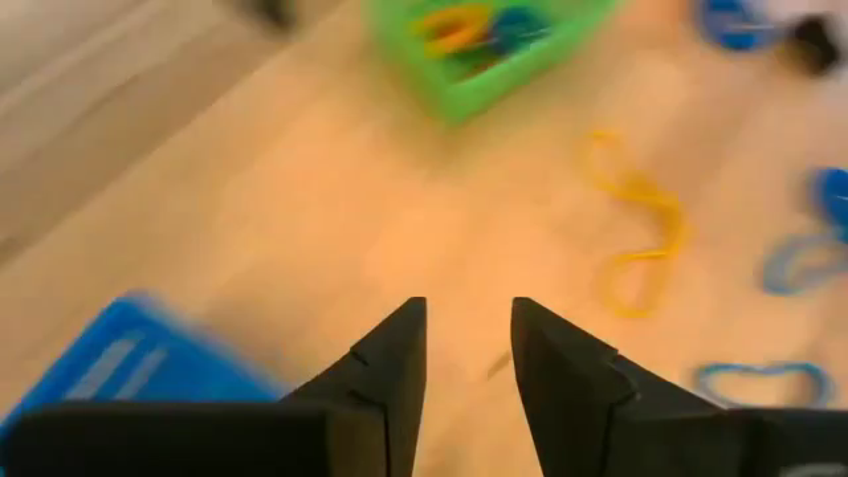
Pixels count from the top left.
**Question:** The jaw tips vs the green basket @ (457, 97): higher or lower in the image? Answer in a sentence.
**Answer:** In the image, the jaw tips appear lower than the green basket @ (457, 97).

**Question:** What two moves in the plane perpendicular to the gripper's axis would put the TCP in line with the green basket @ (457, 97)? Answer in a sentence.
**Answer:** Aligning the claw with the green basket @ (457, 97) in the gripper frame takes 6 mm to the right and 50 mm up.

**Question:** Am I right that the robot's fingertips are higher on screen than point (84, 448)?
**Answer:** Yes.

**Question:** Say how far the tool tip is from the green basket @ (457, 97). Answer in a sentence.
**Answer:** Measured at the fingertips, my distance to the green basket @ (457, 97) is 163 mm.

